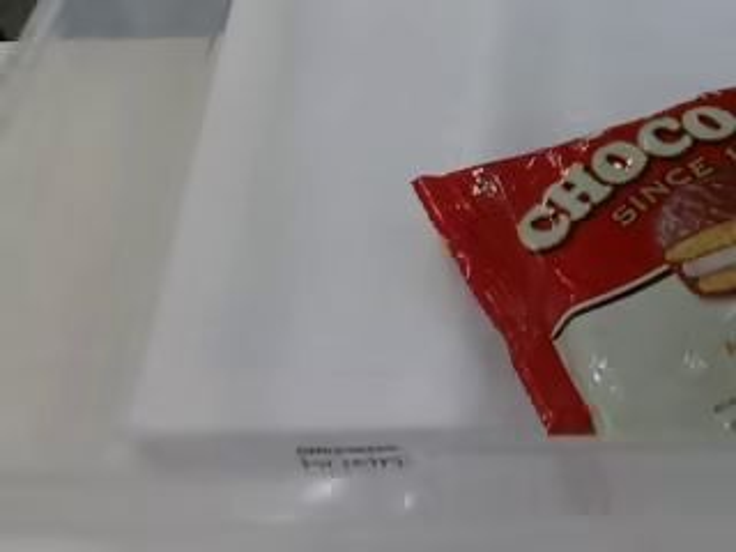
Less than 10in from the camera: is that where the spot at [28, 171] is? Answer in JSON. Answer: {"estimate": false}
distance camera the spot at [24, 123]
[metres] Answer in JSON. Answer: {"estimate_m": 0.505}
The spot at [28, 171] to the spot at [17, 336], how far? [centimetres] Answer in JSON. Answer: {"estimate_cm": 13.8}
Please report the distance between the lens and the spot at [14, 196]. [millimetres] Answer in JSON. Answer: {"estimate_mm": 456}
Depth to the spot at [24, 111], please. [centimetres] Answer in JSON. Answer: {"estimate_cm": 51.3}
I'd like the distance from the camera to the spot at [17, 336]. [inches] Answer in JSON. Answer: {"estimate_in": 15.1}
